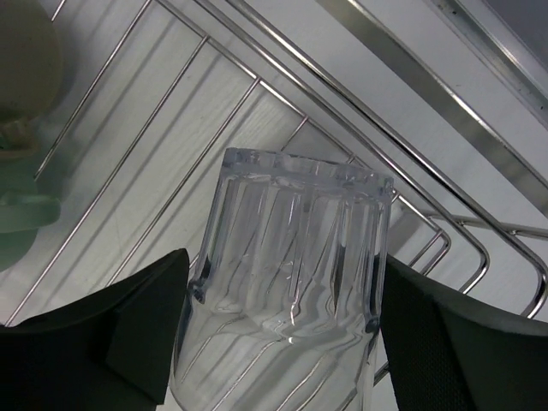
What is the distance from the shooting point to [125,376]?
0.089 metres

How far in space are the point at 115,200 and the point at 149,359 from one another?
12.0 centimetres

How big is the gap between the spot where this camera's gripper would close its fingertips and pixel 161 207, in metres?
0.086

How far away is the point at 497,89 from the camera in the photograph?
0.186 meters

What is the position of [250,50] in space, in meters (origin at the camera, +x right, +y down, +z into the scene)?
(-0.016, -0.086, 0.179)

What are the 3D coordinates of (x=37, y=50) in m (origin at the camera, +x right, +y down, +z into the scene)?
(-0.103, -0.068, 0.140)

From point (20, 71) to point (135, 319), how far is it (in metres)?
0.114

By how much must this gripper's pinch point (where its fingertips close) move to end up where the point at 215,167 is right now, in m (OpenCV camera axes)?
(-0.036, -0.043, 0.043)

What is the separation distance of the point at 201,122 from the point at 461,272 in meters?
0.183

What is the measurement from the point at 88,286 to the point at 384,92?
0.211 metres

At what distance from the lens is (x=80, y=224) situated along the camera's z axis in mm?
199

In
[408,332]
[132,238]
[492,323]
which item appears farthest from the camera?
[132,238]

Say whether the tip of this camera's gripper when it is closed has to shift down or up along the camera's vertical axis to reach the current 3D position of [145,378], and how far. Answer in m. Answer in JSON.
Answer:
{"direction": "down", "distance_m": 0.033}

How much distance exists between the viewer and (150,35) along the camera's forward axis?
17.8 centimetres

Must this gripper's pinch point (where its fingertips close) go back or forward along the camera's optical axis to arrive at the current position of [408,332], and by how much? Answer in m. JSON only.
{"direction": "back", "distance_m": 0.046}

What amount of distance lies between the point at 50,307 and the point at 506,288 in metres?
0.291

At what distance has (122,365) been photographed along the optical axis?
0.087 meters

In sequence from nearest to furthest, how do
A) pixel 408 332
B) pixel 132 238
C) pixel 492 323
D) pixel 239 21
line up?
pixel 492 323 → pixel 408 332 → pixel 239 21 → pixel 132 238

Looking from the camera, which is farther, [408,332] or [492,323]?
[408,332]

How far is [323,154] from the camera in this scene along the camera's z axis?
191mm

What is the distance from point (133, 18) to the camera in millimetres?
176

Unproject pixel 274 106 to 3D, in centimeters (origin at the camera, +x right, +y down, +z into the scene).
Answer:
(-0.4, -5.8, 18.6)

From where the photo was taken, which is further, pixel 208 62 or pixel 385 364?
pixel 385 364

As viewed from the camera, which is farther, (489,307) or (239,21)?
(239,21)

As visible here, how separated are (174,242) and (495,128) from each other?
0.652 feet

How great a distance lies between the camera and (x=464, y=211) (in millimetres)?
198

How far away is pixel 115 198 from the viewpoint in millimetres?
196
